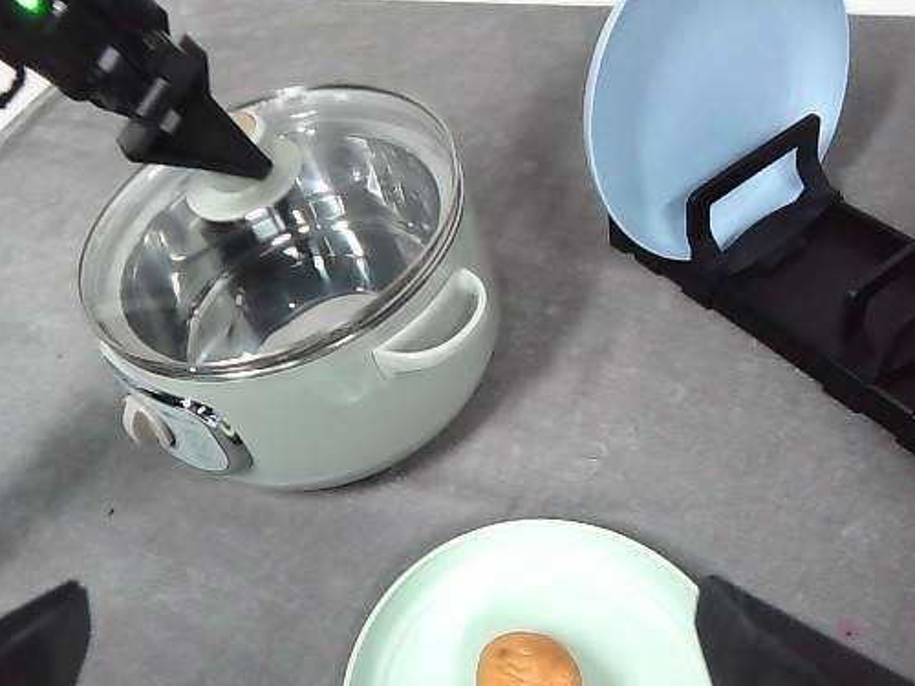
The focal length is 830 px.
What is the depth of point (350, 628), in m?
0.477
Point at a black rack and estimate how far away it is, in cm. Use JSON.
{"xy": [826, 291], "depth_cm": 52.1}
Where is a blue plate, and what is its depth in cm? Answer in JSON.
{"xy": [716, 81], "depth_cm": 52.5}
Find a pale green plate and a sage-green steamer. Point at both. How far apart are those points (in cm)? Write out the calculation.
Pale green plate: pixel (423, 674), depth: about 44.3 cm
Sage-green steamer: pixel (343, 412), depth: about 45.6 cm
Gap in the image plane: about 14.7 cm
Depth gap = 45.6 - 44.3 = 1.3 cm
Distance = sqrt(gap in the image plane^2 + depth gap^2) = sqrt(14.7^2 + 1.3^2) = 14.8 cm
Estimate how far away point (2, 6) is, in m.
0.367
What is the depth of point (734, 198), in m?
0.551
